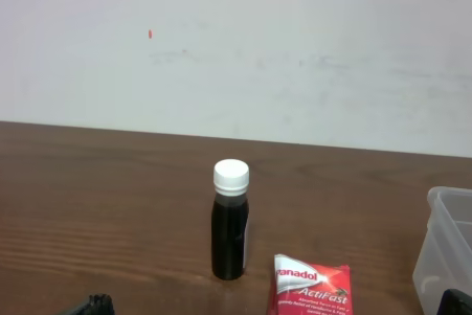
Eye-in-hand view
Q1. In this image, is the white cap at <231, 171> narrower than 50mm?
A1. yes

